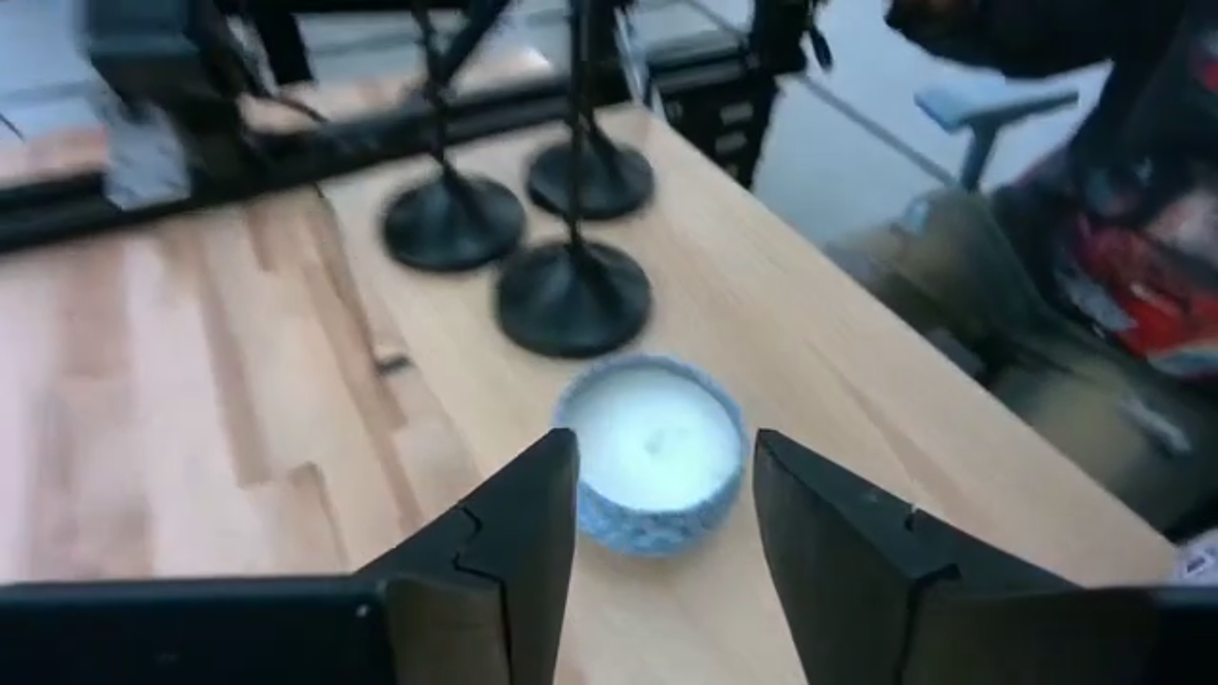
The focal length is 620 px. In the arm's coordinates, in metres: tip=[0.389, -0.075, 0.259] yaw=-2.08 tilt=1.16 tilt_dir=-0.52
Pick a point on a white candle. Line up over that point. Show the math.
White candle: at (653, 427)
Spot straight below the gripper: (644, 663)
Offset right in the picture: about 0.003 m
Offset up in the picture: about 0.058 m
Picture right, in the arm's axes = (cos(yaw), sin(yaw)) = (cos(-2.08), sin(-2.08)) = (-0.487, -0.873)
Picture up, in the arm's axes = (-sin(yaw), cos(yaw)) = (0.873, -0.487)
Move = offset right * picture right + offset up * picture up = 0.003 * (-0.487, -0.873) + 0.058 * (0.873, -0.487) = (0.049, -0.031) m
Target = tip + move = (0.389, -0.075) + (0.049, -0.031) = (0.438, -0.106) m
Distance to move = sqrt(0.049^2 + (-0.031)^2) = 0.058 m
Lined up already (within 0.02 m)? 0.058 >= 0.02, so no
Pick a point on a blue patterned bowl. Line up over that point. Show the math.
Blue patterned bowl: at (649, 531)
Spot straight below the gripper: (644, 663)
Offset right in the picture: about 0.001 m
Offset up in the picture: about 0.026 m
Picture right, in the arm's axes = (cos(yaw), sin(yaw)) = (cos(-2.08), sin(-2.08)) = (-0.487, -0.873)
Picture up, in the arm's axes = (-sin(yaw), cos(yaw)) = (0.873, -0.487)
Move = offset right * picture right + offset up * picture up = 0.001 * (-0.487, -0.873) + 0.026 * (0.873, -0.487) = (0.022, -0.014) m
Target = tip + move = (0.389, -0.075) + (0.022, -0.014) = (0.411, -0.089) m
Distance to move = sqrt(0.022^2 + (-0.014)^2) = 0.026 m
Lined up already (within 0.02 m)? 0.026 >= 0.02, so no
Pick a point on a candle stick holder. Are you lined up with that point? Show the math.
Candle stick holder: at (453, 219)
Spot straight below the gripper: (644, 663)
Offset right in the picture: about -0.083 m
Offset up in the picture: about 0.177 m
Picture right, in the arm's axes = (cos(yaw), sin(yaw)) = (cos(-2.08), sin(-2.08)) = (-0.487, -0.873)
Picture up, in the arm's axes = (-sin(yaw), cos(yaw)) = (0.873, -0.487)
Move = offset right * picture right + offset up * picture up = -0.083 * (-0.487, -0.873) + 0.177 * (0.873, -0.487) = (0.195, -0.014) m
Target = tip + move = (0.389, -0.075) + (0.195, -0.014) = (0.584, -0.089) m
Distance to move = sqrt(0.195^2 + (-0.014)^2) = 0.196 m
Lined up (within 0.02 m)? 0.196 >= 0.02, so no
